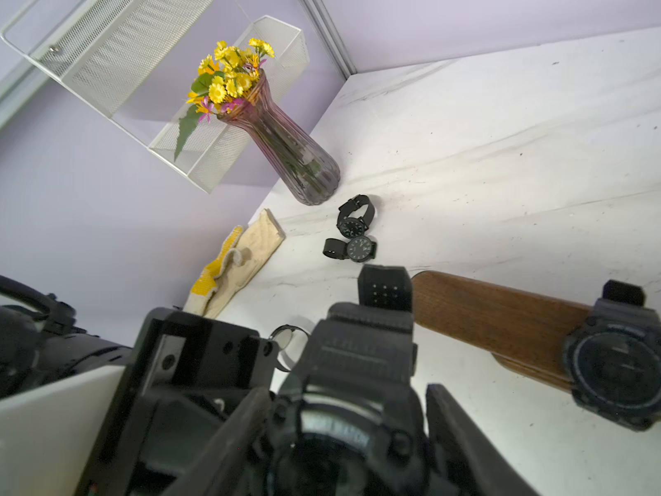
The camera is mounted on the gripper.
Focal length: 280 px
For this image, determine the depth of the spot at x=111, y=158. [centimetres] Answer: 51.5 cm
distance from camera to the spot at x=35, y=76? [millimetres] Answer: 425 mm
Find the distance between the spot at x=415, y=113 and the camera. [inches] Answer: 20.0 in
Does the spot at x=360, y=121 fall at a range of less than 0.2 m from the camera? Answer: no
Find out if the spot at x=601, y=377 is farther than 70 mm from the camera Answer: yes
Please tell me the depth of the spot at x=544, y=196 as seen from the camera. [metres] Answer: 0.308 m
